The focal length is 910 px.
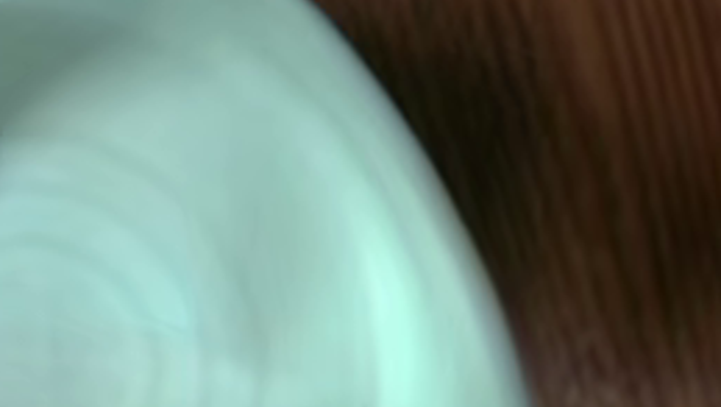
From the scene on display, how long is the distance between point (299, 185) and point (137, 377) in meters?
0.035

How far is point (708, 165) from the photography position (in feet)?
0.350

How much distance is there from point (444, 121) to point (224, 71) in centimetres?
2.6

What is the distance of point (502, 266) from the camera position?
11.1 centimetres

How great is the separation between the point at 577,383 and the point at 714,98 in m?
0.038

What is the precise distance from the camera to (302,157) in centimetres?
10.6

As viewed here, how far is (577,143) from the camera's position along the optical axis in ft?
0.354

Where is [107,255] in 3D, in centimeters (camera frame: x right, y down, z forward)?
(-3.2, 0.7, 11.5)

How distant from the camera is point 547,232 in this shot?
0.361 feet

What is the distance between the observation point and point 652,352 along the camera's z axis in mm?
111

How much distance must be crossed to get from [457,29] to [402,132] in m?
0.015

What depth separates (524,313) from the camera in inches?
4.42

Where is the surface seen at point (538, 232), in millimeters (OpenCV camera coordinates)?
(22, 4, 110)

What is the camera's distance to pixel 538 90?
0.107m

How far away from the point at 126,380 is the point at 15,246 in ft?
0.074

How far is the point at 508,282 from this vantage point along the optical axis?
11.2cm

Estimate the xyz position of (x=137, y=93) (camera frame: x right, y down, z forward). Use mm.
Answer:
(-27, -13, 110)
